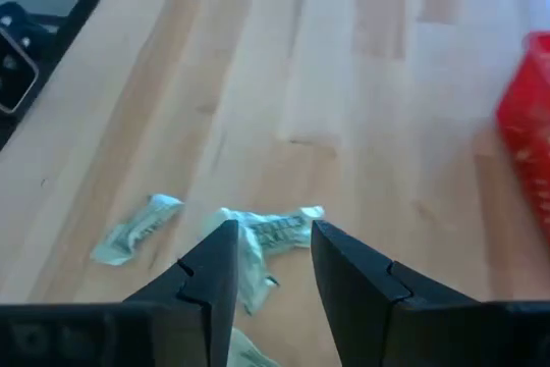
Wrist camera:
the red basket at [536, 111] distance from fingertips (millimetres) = 174
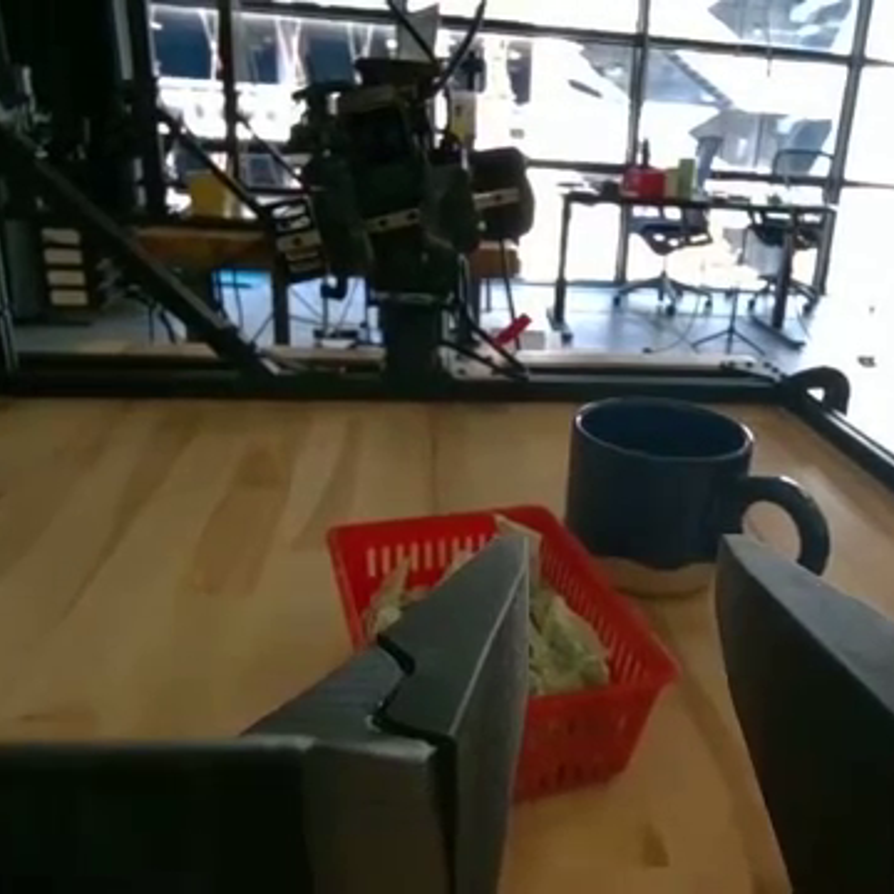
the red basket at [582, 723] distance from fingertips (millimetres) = 206
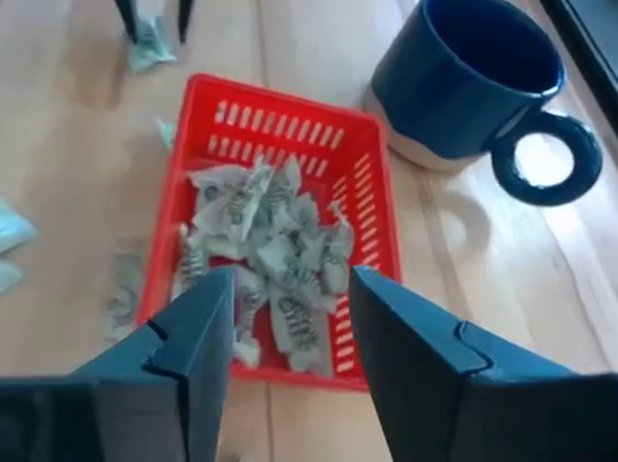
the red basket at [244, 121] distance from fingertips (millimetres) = 160
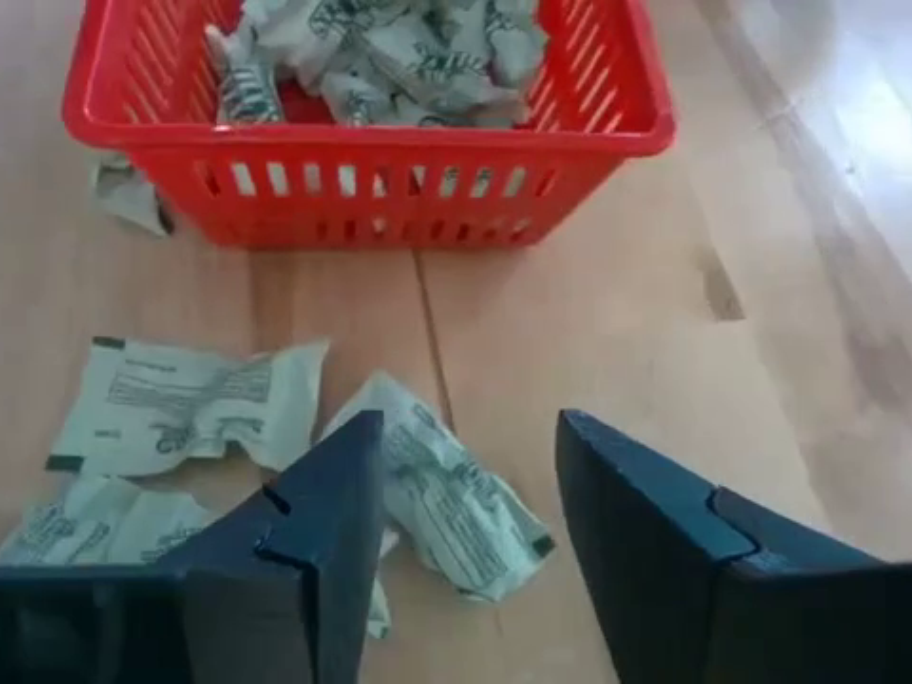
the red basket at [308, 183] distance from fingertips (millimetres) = 63
